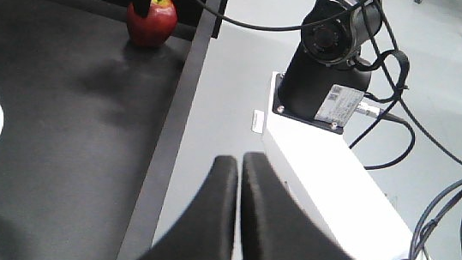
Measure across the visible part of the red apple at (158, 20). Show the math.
True size ≈ 7.5 cm
Edge pixels: (127, 20), (177, 20)
Size in pixels = 177 − 127 = 50 px
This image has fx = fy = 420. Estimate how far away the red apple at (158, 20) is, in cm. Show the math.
Distance from the camera = focal length × true size / size in pixels = 420 × 7.5 / 50 = 63.0 cm
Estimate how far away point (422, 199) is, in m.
1.621
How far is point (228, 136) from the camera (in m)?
1.561
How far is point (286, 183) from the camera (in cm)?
46.4
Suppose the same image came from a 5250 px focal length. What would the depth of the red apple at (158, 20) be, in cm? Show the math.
Distance from the camera = focal length × true size / size in pixels = 5250 × 7.5 / 50 = 787.5 cm
